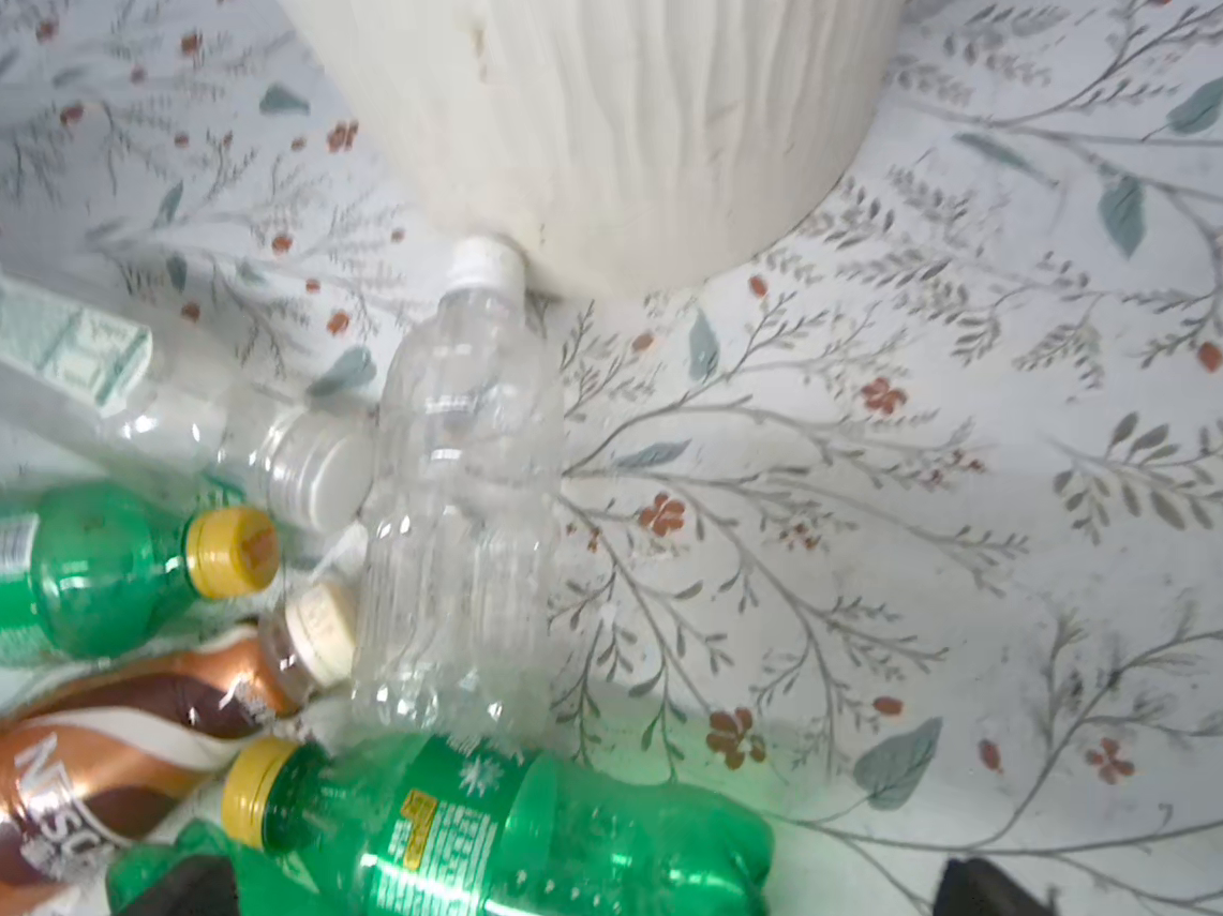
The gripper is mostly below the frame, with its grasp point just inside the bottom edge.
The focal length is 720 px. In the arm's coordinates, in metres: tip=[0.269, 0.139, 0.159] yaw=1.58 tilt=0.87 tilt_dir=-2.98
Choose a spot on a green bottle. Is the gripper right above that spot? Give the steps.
Green bottle: pixel (549, 887)
Where the gripper would land: (646, 850)
Error right in the image ~ -0.023 m
Error up in the image ~ -0.008 m
Image right, in the arm's axes = (cos(yaw), sin(yaw)) = (cos(1.58), sin(1.58)) = (-0.009, 1.000)
Image up, in the arm's axes = (-sin(yaw), cos(yaw)) = (-1.000, -0.009)
Move = error right * image right + error up * image up = -0.023 * (-0.009, 1.000) + (-0.008) * (-1.000, -0.009) = (0.008, -0.023) m
Goal = tip + move = (0.269, 0.139) + (0.008, -0.023) = (0.277, 0.116) m
Length of the move = sqrt(0.008**2 + (-0.023)**2) = 0.024 m
Lined up (within 0.02 m)? 0.024 >= 0.02, so no
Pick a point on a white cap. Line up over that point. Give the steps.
White cap: pixel (485, 257)
Where the gripper would land: (646, 850)
Error right in the image ~ -0.050 m
Error up in the image ~ 0.179 m
Image right, in the arm's axes = (cos(yaw), sin(yaw)) = (cos(1.58), sin(1.58)) = (-0.009, 1.000)
Image up, in the arm's axes = (-sin(yaw), cos(yaw)) = (-1.000, -0.009)
Move = error right * image right + error up * image up = -0.050 * (-0.009, 1.000) + 0.179 * (-1.000, -0.009) = (-0.179, -0.052) m
Goal = tip + move = (0.269, 0.139) + (-0.179, -0.052) = (0.090, 0.087) m
Length of the move = sqrt((-0.179)**2 + (-0.052)**2) = 0.186 m
Lined up before the move (within 0.02 m)? 0.186 >= 0.02, so no
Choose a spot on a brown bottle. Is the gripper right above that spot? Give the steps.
Brown bottle: pixel (19, 807)
Where the gripper would land: (646, 850)
Error right in the image ~ -0.183 m
Error up in the image ~ 0.011 m
Image right, in the arm's axes = (cos(yaw), sin(yaw)) = (cos(1.58), sin(1.58)) = (-0.009, 1.000)
Image up, in the arm's axes = (-sin(yaw), cos(yaw)) = (-1.000, -0.009)
Move = error right * image right + error up * image up = -0.183 * (-0.009, 1.000) + 0.011 * (-1.000, -0.009) = (-0.009, -0.183) m
Goal = tip + move = (0.269, 0.139) + (-0.009, -0.183) = (0.260, -0.044) m
Length of the move = sqrt((-0.009)**2 + (-0.183)**2) = 0.183 m
Lined up (within 0.02 m)? 0.183 >= 0.02, so no
